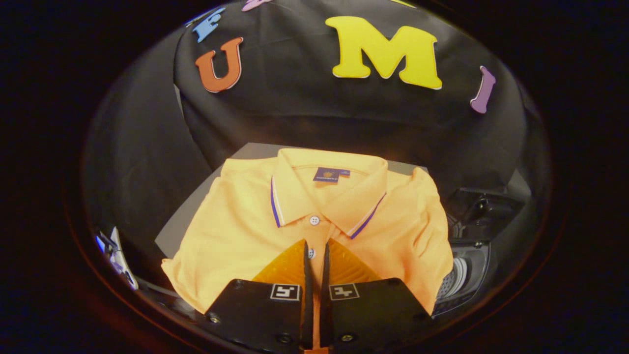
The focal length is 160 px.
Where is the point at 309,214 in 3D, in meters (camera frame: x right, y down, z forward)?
(-0.010, 0.042, 0.159)

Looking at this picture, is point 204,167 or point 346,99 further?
point 204,167

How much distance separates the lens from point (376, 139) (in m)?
0.555

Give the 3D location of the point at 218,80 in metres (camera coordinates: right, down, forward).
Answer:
(-0.421, -0.474, 0.425)

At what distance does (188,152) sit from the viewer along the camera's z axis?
644mm

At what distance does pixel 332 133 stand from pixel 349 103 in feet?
0.492

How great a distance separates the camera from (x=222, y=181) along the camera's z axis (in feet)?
0.616

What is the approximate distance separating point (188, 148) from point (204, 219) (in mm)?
818

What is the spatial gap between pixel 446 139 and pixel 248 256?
0.741 m

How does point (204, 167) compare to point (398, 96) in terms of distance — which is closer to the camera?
point (398, 96)

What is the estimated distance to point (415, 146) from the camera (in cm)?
54.0

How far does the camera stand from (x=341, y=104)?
0.472 m

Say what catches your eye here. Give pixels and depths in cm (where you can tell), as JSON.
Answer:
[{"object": "orange polo shirt", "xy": [236, 231], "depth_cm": 13.7}, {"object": "washing machine", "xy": [464, 278]}, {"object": "grey board", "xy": [182, 221]}]

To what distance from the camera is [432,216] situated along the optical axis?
0.146m

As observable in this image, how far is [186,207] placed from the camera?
0.163 metres

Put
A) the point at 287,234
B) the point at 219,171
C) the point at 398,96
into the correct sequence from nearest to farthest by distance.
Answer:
the point at 287,234, the point at 219,171, the point at 398,96

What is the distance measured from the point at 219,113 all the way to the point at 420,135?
855 mm

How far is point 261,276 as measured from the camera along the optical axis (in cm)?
7.6
